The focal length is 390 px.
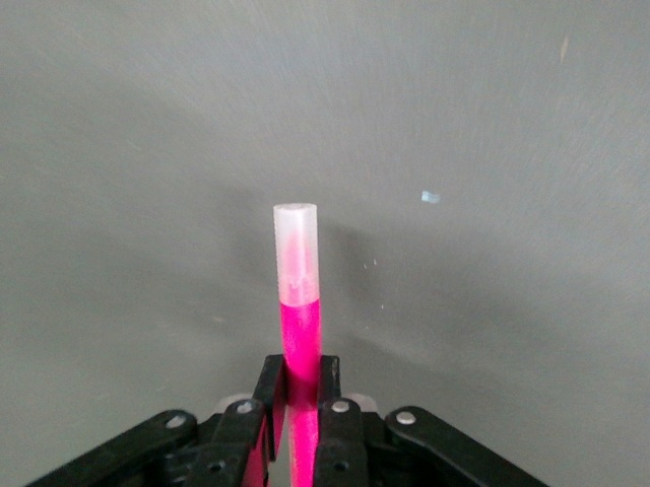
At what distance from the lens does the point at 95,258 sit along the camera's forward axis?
210 mm

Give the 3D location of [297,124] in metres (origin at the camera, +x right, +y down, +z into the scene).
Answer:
(-0.014, -0.057, 0.183)

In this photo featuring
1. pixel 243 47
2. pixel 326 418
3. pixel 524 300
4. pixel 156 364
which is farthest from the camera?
pixel 156 364

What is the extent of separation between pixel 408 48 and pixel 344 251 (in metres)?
0.096

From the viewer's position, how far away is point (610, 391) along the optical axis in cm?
20.7

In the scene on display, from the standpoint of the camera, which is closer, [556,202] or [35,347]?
[556,202]

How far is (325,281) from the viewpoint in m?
0.203

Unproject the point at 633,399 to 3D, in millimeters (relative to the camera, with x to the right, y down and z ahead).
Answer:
(162, 80, 207)

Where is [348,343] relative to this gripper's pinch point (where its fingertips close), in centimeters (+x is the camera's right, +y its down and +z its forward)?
(2.1, -1.1, 4.7)

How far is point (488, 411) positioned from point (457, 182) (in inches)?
5.06

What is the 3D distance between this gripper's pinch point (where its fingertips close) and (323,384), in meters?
0.032

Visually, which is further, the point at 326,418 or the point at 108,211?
the point at 108,211

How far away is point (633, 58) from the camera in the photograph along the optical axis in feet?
0.538

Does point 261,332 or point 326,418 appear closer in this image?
point 326,418

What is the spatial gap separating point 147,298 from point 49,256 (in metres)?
0.058

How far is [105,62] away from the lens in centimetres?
18.2

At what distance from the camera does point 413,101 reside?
0.576 feet

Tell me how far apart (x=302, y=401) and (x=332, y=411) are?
0.136 feet

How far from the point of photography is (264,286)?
206mm

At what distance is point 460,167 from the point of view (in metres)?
0.182

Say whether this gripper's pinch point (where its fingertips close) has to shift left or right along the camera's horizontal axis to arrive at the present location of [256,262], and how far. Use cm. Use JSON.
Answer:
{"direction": "left", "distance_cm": 2.7}

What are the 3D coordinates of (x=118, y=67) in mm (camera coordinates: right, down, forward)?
(-98, -84, 182)

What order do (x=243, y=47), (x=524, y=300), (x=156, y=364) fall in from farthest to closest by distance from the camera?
(x=156, y=364) > (x=524, y=300) > (x=243, y=47)

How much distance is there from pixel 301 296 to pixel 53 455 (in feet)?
0.751

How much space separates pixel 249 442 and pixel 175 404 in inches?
6.24

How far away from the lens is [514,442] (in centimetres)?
22.0

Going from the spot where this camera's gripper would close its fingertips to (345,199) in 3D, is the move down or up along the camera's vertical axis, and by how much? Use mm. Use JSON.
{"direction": "up", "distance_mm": 86}
